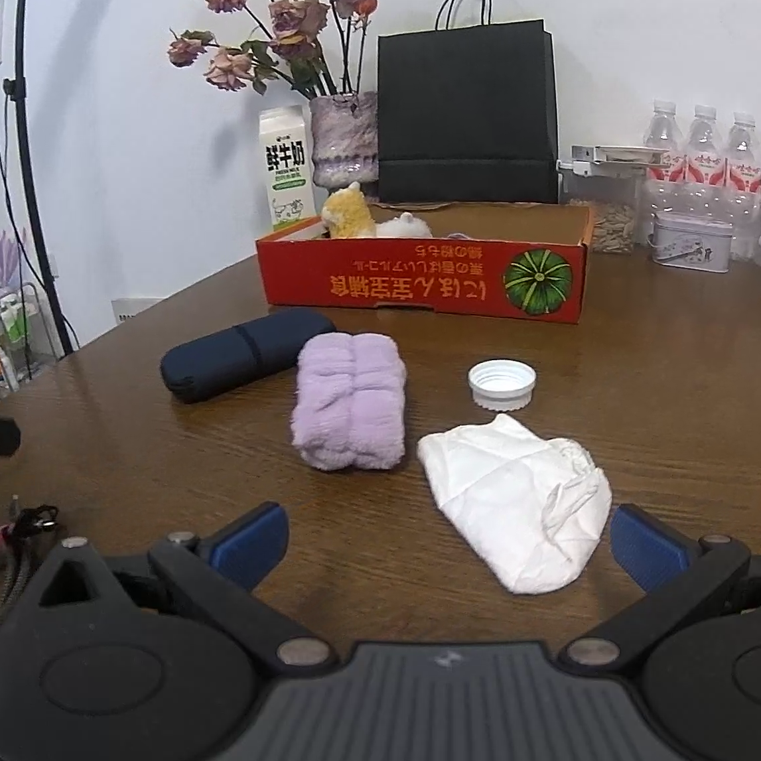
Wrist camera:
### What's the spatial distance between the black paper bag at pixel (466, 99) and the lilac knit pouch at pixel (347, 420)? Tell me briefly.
Approximately 0.54 metres.

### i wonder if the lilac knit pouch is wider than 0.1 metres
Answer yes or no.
No

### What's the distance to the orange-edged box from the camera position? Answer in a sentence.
I'd say 0.40 metres.

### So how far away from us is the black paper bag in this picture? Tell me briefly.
Approximately 0.59 metres.

